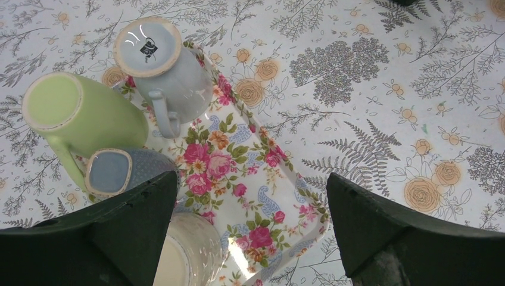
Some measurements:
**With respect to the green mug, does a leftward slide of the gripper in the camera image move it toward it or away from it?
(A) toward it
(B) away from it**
(A) toward it

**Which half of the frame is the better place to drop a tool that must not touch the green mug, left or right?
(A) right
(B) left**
(A) right

